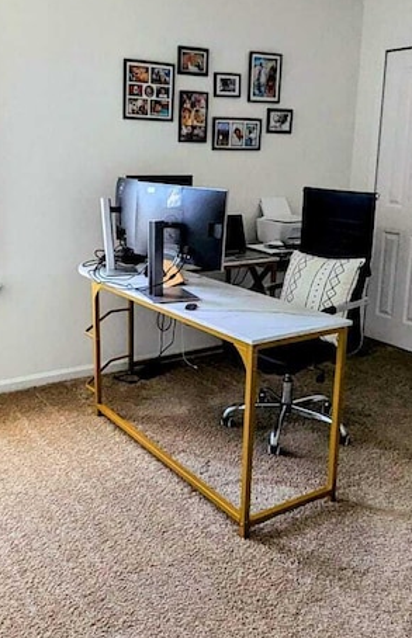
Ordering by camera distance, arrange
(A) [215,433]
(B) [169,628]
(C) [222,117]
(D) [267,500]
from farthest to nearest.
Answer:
(C) [222,117]
(A) [215,433]
(D) [267,500]
(B) [169,628]

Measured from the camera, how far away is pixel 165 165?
317 centimetres

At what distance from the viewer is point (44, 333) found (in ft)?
10.3

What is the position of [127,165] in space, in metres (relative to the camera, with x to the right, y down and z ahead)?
(-0.47, -0.95, 3.05)

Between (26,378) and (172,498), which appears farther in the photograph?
(26,378)

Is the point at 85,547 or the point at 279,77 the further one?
the point at 279,77

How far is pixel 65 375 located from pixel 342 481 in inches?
65.5

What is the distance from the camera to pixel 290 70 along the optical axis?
3.38 m

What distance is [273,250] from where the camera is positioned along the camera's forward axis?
3383mm

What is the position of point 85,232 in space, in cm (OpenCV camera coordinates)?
(-71, -54, 307)

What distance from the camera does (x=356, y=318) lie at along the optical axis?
2.87 metres

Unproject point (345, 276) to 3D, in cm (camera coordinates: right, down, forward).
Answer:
(68, -25, 262)

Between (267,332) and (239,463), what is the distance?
0.77m

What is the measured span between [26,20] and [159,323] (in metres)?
1.97

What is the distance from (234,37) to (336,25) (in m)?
0.91

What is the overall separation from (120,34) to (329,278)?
5.91 ft

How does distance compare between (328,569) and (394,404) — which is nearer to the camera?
(328,569)

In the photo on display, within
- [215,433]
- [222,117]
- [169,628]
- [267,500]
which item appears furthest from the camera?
[222,117]

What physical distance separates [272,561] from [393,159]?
276 cm

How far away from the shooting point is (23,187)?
2802 millimetres

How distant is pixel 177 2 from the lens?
2830mm

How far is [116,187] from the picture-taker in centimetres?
305

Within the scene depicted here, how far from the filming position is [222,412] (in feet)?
9.71
